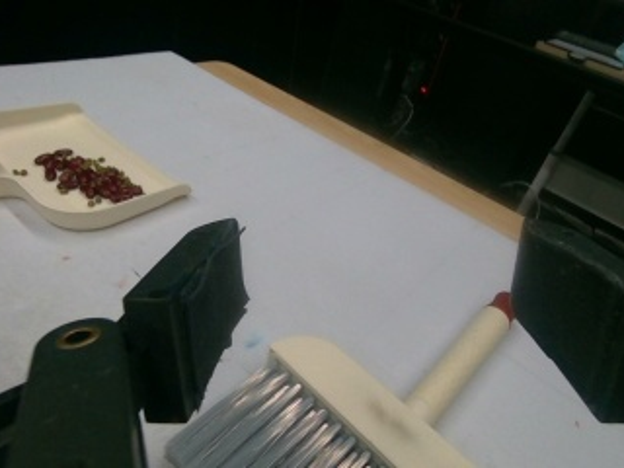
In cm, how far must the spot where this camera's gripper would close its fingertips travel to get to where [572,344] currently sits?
5.0

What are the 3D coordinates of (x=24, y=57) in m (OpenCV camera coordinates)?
(-0.685, -0.423, 1.062)

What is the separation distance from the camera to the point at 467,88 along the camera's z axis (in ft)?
5.742

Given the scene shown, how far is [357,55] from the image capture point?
5.119ft

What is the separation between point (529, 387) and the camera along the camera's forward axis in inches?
10.59

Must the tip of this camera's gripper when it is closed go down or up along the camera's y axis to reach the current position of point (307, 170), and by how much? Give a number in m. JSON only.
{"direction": "up", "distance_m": 0.072}

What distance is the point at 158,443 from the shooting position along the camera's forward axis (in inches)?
8.20

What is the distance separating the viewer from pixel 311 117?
0.588m

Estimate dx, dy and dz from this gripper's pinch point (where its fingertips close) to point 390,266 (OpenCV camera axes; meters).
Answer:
(0.048, 0.020, 0.233)

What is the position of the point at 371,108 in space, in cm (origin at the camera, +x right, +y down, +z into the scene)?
(23.9, -50.0, 167.1)

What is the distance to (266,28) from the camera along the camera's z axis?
1.572 meters

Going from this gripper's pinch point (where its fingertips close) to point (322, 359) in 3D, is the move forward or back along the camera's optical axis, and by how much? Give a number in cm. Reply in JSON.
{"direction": "forward", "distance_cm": 12.2}

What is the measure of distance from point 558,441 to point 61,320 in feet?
0.984

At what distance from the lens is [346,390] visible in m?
0.219

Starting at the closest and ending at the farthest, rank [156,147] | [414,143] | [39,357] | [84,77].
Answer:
[39,357]
[156,147]
[84,77]
[414,143]

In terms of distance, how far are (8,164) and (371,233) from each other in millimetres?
302

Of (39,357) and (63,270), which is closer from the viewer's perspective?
(39,357)

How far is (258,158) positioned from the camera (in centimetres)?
44.3

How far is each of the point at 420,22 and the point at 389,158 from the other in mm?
739

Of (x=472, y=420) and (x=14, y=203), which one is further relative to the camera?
(x=14, y=203)

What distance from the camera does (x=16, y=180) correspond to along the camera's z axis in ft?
1.049

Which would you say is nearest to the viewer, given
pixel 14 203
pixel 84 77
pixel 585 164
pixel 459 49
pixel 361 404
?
pixel 361 404

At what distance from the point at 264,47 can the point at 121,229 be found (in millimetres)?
1470

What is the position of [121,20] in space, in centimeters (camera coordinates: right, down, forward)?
(-51.7, -58.5, 119.4)

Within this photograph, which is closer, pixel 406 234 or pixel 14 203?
pixel 14 203

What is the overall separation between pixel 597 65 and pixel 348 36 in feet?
2.785

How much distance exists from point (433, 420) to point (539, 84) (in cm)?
159.4
